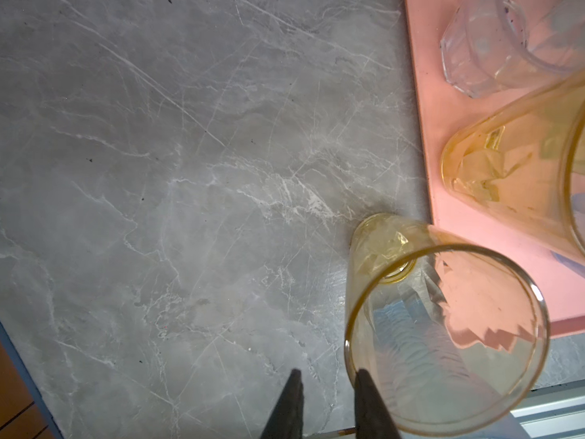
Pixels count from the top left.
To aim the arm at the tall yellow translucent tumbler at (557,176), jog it 8 cm right and 6 cm up.
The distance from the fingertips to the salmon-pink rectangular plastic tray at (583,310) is 29 cm.
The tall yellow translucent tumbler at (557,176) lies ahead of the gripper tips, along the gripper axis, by 3 cm.
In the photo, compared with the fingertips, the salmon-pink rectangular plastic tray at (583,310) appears higher.
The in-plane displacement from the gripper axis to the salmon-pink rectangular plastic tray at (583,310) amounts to 24 cm right and 9 cm down.
